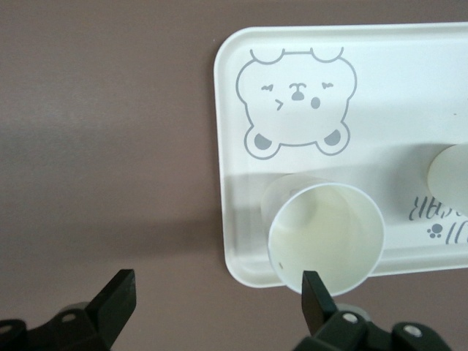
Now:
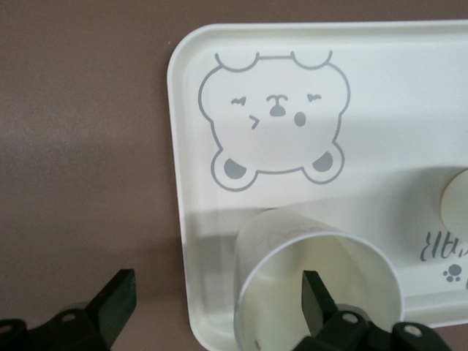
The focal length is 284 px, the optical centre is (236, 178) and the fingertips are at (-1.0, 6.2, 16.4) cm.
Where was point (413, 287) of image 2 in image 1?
[401, 241]
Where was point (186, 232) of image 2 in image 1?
[224, 191]
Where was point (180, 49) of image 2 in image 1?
[224, 47]
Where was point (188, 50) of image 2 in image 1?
[229, 47]
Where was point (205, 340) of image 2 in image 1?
[237, 275]
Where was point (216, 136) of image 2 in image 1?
[248, 115]
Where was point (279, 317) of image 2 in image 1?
[294, 256]
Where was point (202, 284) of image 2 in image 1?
[235, 231]
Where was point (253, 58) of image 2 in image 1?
[279, 54]
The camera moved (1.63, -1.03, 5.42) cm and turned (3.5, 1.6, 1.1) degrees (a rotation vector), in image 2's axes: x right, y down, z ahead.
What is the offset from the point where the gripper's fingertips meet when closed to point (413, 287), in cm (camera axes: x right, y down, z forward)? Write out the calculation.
In image 1: (401, 241)
Lens distortion: small
Without the rotation = (401, 241) rotated by (-3.5, -1.6, -1.1) degrees = (394, 255)
Parallax in y = 255 - 287 = -32 px
Pixels from centre = 255 - 178 = 77 px
Depth = (focal length * move down - pixels from centre * move ahead) / parallax = (284 * (-1.03) - 77 * 5.42) / (-32) = (-292.52 - 417.34) / (-32) = -709.86 / (-32) = 22.2 cm
Right of the camera ~ 14.0 cm
Down from the camera ~ 8.6 cm
Offset = (right, down, depth) - fingertips = (14.0, 8.6, 22.2) - (-1.0, 6.2, 16.4) = (15.0, 2.4, 5.8) cm
Between the fingers? no
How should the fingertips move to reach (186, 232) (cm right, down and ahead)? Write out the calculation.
In image 1: (224, 191)
Lens distortion: small
Without the rotation = (224, 191) rotated by (-3.5, -1.6, -1.1) degrees = (216, 209)
Parallax in x = 216 - 186 = 30 px
Pixels from centre = 216 - 236 = -20 px
Depth = (focal length * move right - pixels from centre * move ahead) / parallax = (284 * 1.63 - (-20) * 5.42) / 30 = (462.92 - (-108.4)) / 30 = 571.32 / 30 = 19.0 cm
Right of the camera = (x - centre x) * depth / focal length = (186 - 236) * 19.0 / 284 = -3.3 cm
Down from the camera = (y - centre y) * depth / focal length = (232 - 178) * 19.0 / 284 = 3.6 cm
Offset = (right, down, depth) - fingertips = (-3.3, 3.6, 19.0) - (-1.0, 6.2, 16.4) = (-2.3, -2.6, 2.6) cm
Between the fingers? no
